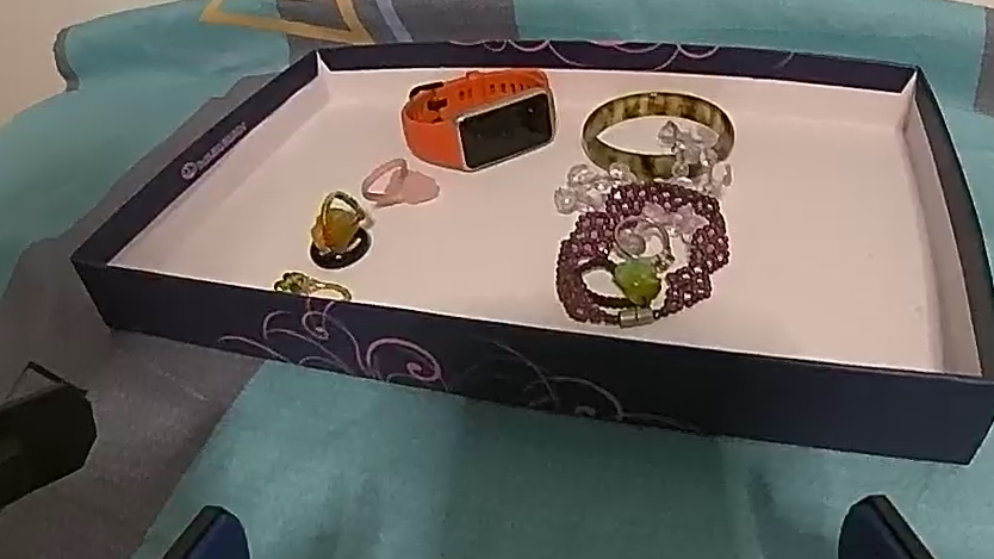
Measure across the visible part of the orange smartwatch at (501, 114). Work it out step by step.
Physical span ≈ 6.3 cm
Endpoints: (406, 138), (554, 101)
Apparent span = √((554 − 406)² + (138 − 101)²) = 153 px
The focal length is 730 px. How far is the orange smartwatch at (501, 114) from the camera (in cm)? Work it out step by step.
Distance = focal length × physical span / apparent span = 730 × 6.3 / 153 = 30.1 cm
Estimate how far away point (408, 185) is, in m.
0.28
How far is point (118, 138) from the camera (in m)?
0.39
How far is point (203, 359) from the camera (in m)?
0.23
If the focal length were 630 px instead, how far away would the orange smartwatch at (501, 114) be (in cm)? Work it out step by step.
Distance = focal length × physical span / apparent span = 630 × 6.3 / 153 = 25.9 cm
